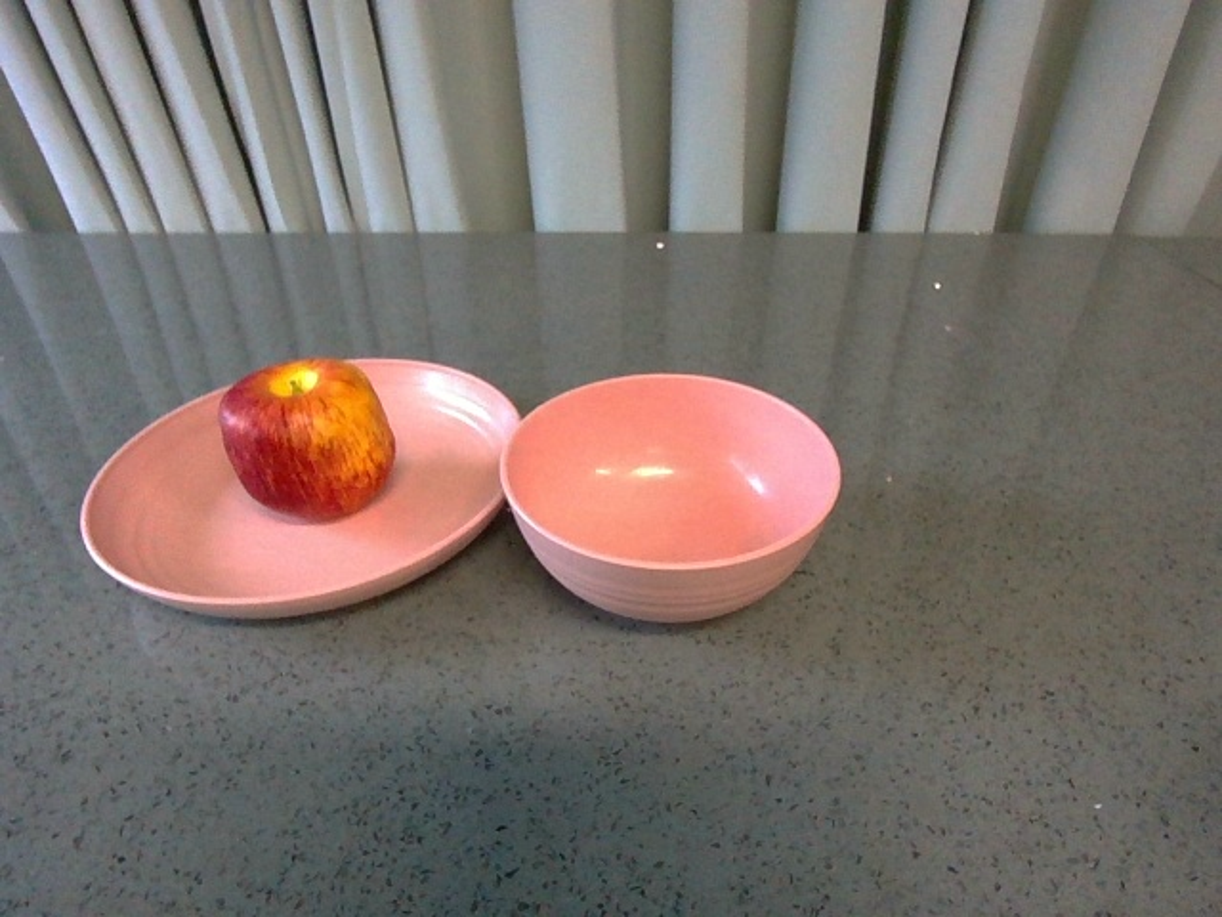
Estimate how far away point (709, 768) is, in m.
0.247
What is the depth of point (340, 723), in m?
0.263
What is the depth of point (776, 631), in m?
0.297
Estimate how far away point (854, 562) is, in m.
0.328
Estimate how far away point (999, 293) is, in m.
0.588
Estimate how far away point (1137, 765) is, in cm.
25.0
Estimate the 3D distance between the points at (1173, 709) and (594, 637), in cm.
21.0
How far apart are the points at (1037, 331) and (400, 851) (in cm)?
51.3
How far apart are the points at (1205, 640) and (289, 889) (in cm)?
34.1
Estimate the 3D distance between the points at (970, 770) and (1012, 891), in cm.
3.8
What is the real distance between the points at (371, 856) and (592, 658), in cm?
9.9
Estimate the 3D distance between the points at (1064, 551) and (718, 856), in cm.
21.9
